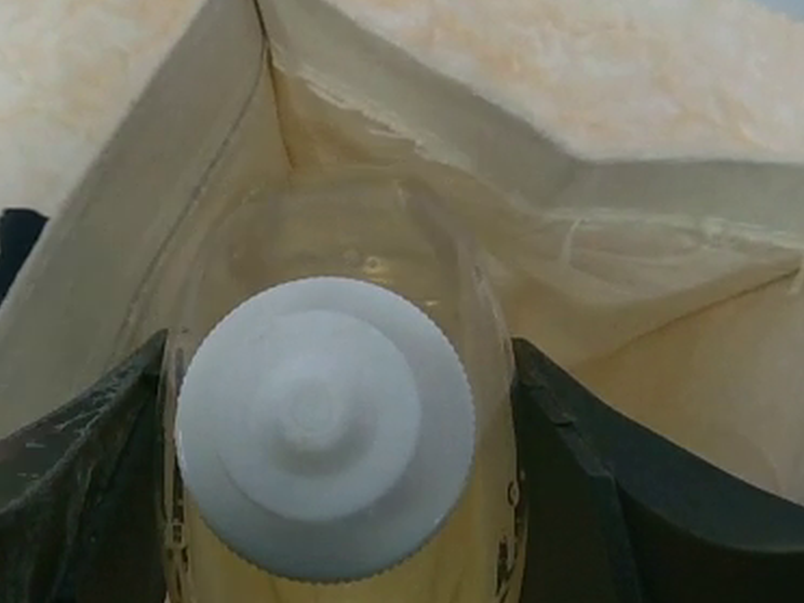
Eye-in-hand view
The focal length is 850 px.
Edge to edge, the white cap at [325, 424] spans 1.3 inches.
